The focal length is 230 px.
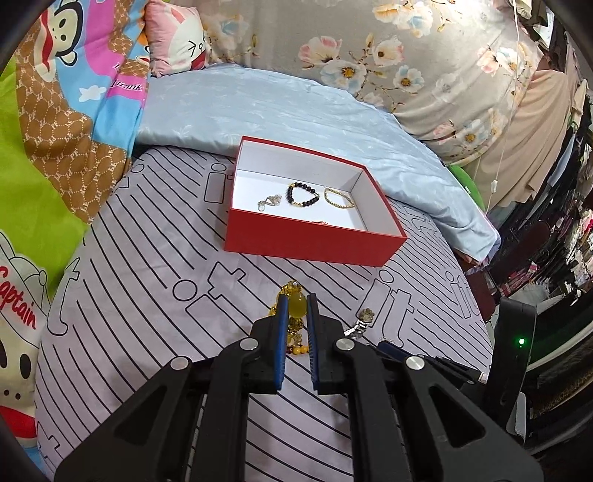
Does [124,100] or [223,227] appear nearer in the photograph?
[223,227]

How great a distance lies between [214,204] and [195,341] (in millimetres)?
187

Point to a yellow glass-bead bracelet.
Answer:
[295, 308]

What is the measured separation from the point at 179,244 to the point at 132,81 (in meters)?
0.479

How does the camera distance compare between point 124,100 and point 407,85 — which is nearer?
point 124,100

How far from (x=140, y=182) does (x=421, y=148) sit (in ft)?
3.877

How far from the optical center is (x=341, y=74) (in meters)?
0.901

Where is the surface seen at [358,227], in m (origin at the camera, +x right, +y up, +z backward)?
(0.104, 0.023, -0.374)

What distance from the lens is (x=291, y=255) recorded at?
0.275 metres

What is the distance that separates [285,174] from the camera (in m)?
0.392

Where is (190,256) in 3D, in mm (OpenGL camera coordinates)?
(-119, -18, -235)

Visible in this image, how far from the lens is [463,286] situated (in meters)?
0.367

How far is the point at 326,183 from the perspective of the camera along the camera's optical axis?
0.418 m

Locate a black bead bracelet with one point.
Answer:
(303,195)

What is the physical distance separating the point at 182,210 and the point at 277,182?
0.562ft

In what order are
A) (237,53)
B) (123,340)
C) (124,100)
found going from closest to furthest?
(123,340) → (124,100) → (237,53)

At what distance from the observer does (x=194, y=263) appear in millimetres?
231

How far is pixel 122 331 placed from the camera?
0.154 metres

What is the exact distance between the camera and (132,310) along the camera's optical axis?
17.0 centimetres
